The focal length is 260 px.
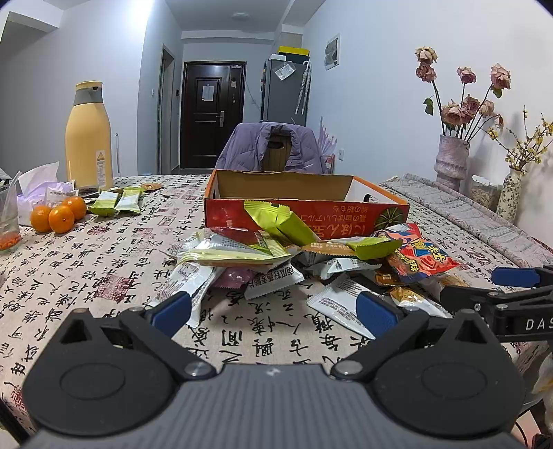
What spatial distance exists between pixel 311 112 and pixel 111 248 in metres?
2.96

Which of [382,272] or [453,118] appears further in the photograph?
[453,118]

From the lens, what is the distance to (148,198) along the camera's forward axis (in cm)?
54.8

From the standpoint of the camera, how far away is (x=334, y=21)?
6.346 ft

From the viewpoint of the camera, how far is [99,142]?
1.730 feet

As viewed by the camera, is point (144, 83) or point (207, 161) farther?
point (207, 161)

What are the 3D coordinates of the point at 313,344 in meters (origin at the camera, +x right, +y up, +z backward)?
(0.034, -0.099, -0.208)

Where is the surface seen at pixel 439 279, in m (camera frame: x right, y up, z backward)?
(0.199, -0.059, -0.262)

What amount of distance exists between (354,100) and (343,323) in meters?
1.98

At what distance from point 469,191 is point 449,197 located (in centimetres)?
16.4

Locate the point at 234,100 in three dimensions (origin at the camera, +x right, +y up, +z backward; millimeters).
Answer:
(-741, 2436, -4368)

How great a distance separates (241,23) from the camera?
127.39 inches

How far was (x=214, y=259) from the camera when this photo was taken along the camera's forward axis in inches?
7.62

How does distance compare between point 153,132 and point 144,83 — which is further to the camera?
point 153,132

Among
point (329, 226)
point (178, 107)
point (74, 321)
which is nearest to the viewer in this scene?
point (74, 321)

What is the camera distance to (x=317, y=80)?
2.60 m

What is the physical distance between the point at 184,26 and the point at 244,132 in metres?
3.80

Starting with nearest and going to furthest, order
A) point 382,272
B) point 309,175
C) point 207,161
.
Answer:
point 382,272 < point 309,175 < point 207,161

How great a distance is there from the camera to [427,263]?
248 millimetres

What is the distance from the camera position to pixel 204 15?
9.460ft

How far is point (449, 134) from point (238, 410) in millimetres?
1010

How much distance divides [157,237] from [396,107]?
146.1 cm

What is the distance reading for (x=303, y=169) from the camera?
1.37 m
